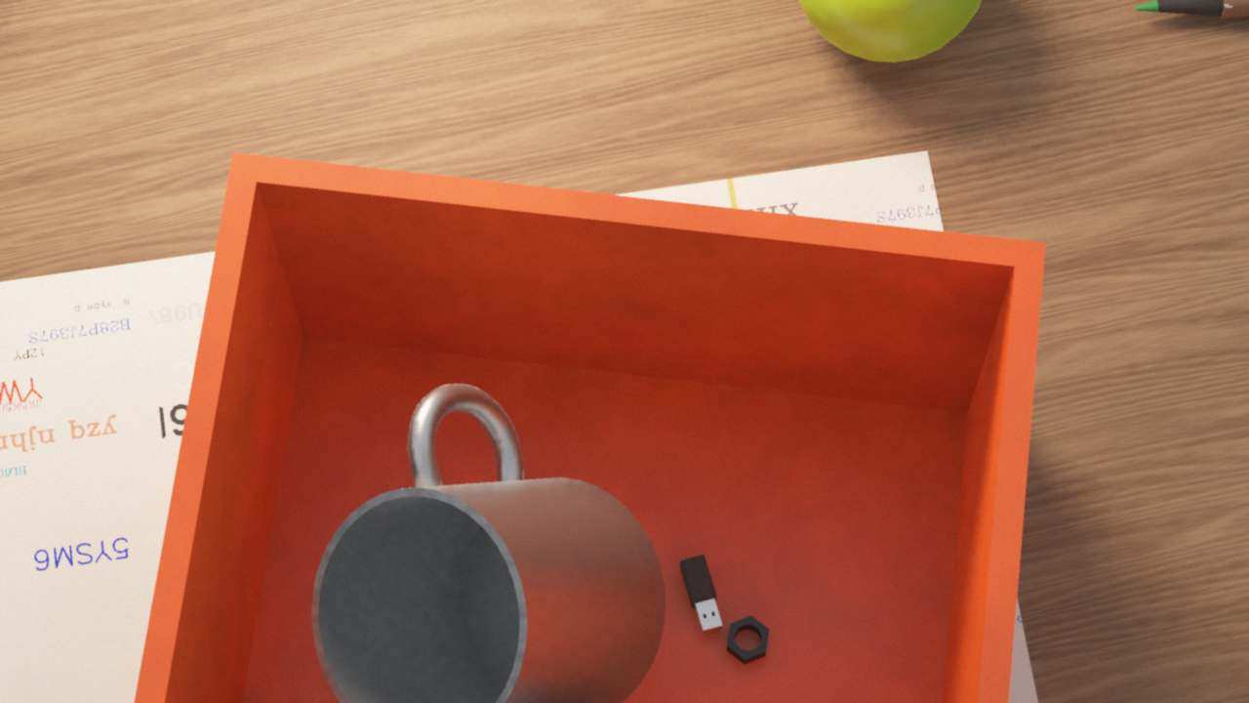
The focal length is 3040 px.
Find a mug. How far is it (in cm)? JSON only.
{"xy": [454, 592], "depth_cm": 115.4}
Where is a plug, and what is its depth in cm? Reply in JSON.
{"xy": [702, 593], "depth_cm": 122.4}
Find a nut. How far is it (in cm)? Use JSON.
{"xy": [750, 626], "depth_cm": 122.4}
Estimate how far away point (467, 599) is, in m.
1.156
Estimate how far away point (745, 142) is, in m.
1.307
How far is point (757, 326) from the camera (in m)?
1.195
